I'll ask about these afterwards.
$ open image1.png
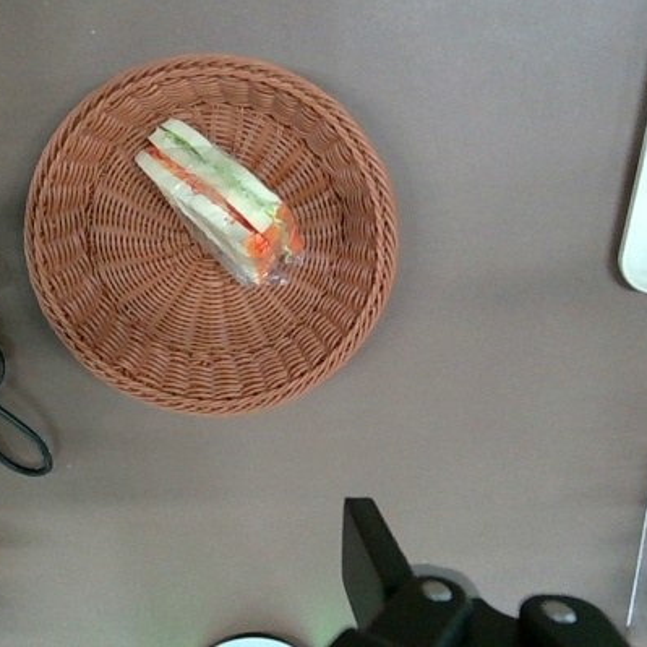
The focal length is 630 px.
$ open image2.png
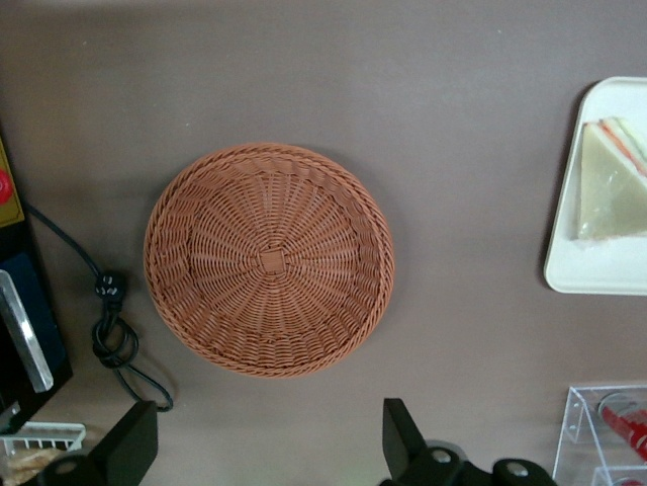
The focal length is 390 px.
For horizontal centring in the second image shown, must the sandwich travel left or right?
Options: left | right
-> left
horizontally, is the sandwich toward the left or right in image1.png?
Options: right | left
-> left
